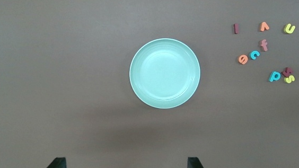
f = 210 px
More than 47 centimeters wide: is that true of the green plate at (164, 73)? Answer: Nope
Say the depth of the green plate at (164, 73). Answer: The camera is separated from the green plate at (164, 73) by 59.0 centimeters.
